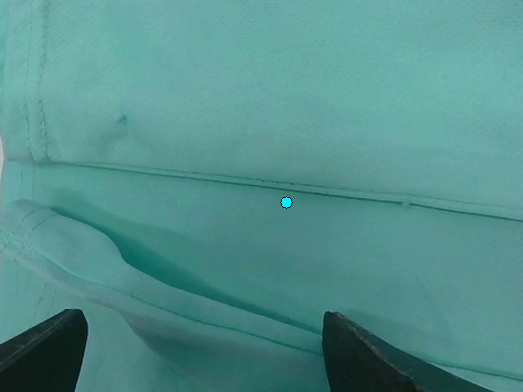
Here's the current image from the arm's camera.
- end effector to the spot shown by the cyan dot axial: 4.3 centimetres
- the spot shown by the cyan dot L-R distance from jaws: right 3.1 centimetres
